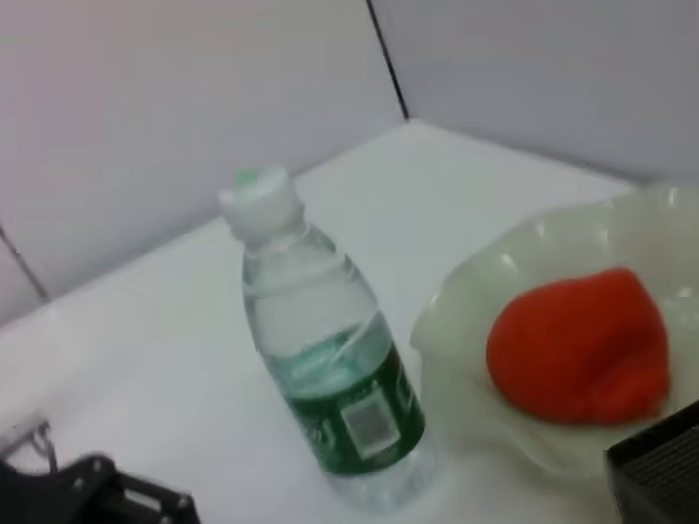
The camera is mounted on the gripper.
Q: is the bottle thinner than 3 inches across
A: yep
